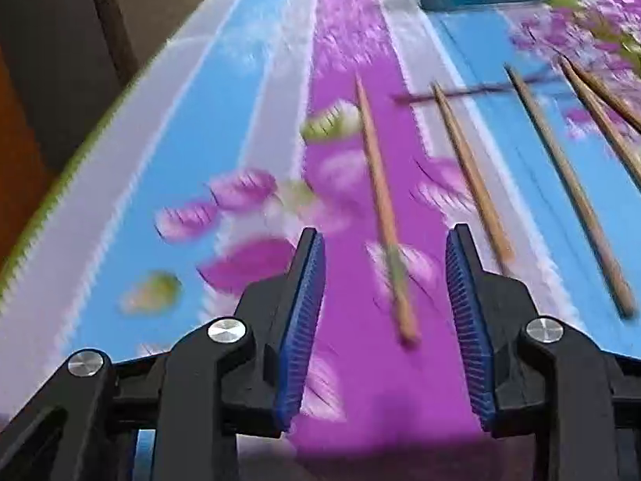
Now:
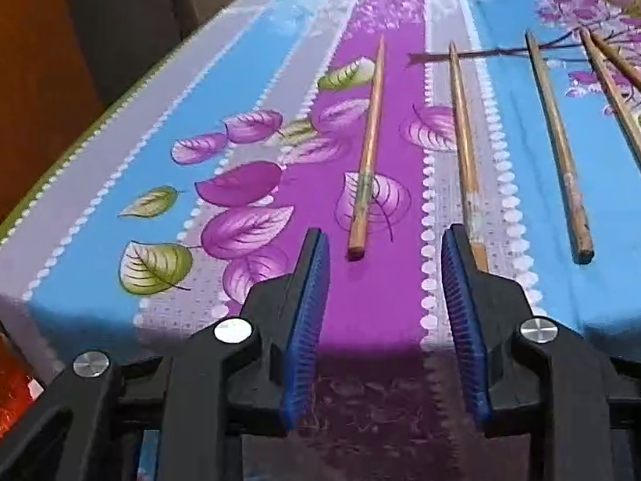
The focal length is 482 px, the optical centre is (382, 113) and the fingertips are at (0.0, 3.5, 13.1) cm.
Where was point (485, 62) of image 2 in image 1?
[474, 102]
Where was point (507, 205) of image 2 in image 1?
[543, 268]
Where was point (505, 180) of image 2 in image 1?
[535, 241]
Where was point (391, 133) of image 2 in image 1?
[401, 193]
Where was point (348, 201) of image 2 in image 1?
[380, 279]
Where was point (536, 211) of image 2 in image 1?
[573, 271]
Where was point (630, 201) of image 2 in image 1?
out of view
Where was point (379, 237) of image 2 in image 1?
[428, 320]
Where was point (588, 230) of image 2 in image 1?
[627, 286]
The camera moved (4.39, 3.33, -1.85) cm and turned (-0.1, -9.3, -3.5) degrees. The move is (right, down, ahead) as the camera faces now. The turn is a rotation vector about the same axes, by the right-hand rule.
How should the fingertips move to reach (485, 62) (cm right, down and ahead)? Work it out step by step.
Same point in image 1: (474, 102)
Lens distortion: small
Corrected for the turn = (474, 102) rotated by (0.1, 9.3, 3.5) degrees = (559, 109)
Parallax in x = 559 - 485 = 74 px
Pixels from centre = 559 - 382 = 177 px
Depth = (focal length * move right - pixels from centre * move ahead) / parallax = (482 * 4.39 - 177 * (-1.85)) / 74 = (2115.98 - (-327.45)) / 74 = 2443.43 / 74 = 33.0 cm
Right of the camera ≈ 7.2 cm
Down from the camera ≈ -3.6 cm
Offset = (right, down, depth) - fingertips = (7.2, -3.6, 33.0) - (0.0, 3.5, 13.1) = (7.2, -7.1, 19.9) cm
Between the fingers? no
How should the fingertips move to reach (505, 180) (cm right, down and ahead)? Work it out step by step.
Same point in image 1: (535, 241)
Lens distortion: small
Corrected for the turn = (535, 241) rotated by (0.1, 9.3, 3.5) degrees = (618, 261)
Parallax in x = 618 - 505 = 113 px
Pixels from centre = 618 - 382 = 236 px
Depth = (focal length * move right - pixels from centre * move ahead) / parallax = (482 * 4.39 - 236 * (-1.85)) / 113 = (2115.98 - (-436.6)) / 113 = 2552.58 / 113 = 22.6 cm
Right of the camera ≈ 6.0 cm
Down from the camera ≈ 3.3 cm
Offset = (right, down, depth) - fingertips = (6.0, 3.3, 22.6) - (0.0, 3.5, 13.1) = (6.0, -0.2, 9.5) cm
Between the fingers? no
